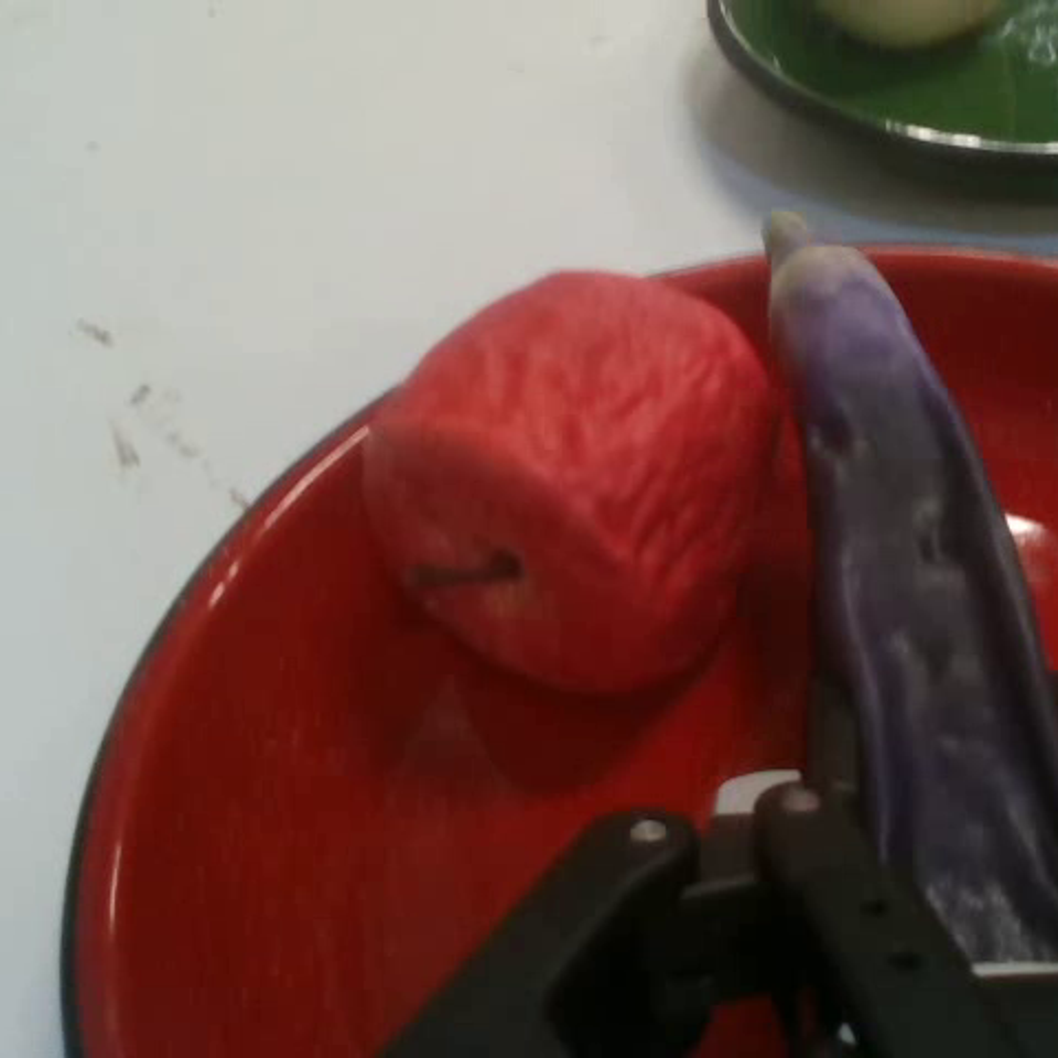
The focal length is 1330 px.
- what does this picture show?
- a dark gripper reaching over a red plate that holds a red apple and a purple eggplant, with part of a green dish nearby.
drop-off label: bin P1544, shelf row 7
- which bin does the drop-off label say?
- P1544
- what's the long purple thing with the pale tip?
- an eggplant
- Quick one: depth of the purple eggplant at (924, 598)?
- 0.186 metres
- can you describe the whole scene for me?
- a shiny red plate with a dark rim sits on a white surface with a few smudges, holding a wrinkly red apple and a long purple eggplant. a black gripper comes in from the bottom next to the eggplant. in the top right corner there's part of a green dish with something pale and rounded on it.
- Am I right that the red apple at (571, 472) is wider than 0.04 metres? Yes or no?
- yes
